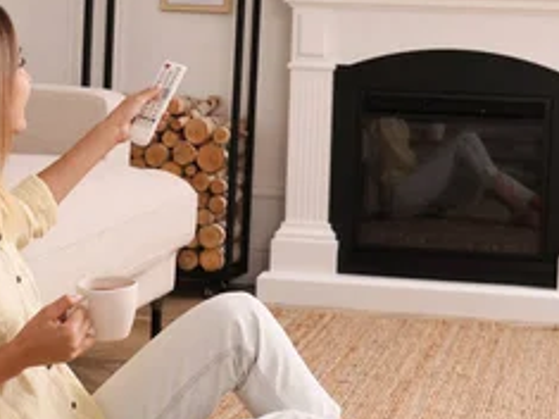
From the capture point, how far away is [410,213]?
466 centimetres

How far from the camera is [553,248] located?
4547mm

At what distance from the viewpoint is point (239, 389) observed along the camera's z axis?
2.15 m

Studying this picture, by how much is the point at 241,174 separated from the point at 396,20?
73 cm

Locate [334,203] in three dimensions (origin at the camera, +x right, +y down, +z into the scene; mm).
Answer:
(173, -19, 4659)

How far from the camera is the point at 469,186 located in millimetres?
4618

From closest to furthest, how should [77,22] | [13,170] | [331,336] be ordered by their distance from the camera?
1. [13,170]
2. [331,336]
3. [77,22]

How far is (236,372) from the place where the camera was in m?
2.13

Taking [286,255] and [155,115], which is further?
[286,255]

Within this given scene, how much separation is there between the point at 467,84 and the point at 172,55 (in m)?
1.01

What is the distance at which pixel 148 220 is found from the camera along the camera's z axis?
331cm

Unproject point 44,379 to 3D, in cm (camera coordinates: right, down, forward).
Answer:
(-32, 23, 199)

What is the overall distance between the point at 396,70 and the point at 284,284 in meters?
0.75

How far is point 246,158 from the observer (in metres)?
4.72

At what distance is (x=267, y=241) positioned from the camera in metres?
4.92

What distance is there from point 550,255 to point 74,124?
64.2 inches

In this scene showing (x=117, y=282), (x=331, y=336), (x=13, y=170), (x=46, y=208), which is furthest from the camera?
(x=331, y=336)

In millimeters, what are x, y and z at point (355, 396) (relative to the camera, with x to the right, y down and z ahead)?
(172, 422, 3359)

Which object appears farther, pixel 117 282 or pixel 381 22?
pixel 381 22

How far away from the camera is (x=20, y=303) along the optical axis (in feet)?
6.54

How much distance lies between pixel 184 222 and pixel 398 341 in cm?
71

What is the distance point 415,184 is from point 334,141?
0.29 m

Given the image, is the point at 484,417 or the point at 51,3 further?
the point at 51,3
